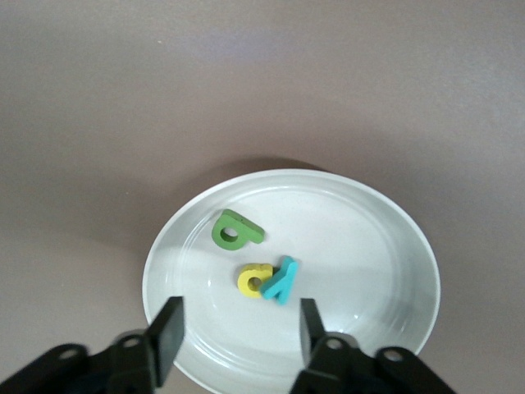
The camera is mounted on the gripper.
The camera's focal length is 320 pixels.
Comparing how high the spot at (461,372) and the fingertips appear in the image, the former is lower.
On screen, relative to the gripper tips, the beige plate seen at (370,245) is higher.
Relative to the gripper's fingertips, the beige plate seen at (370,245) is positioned 8 centimetres right, 2 centimetres up and 5 centimetres forward.
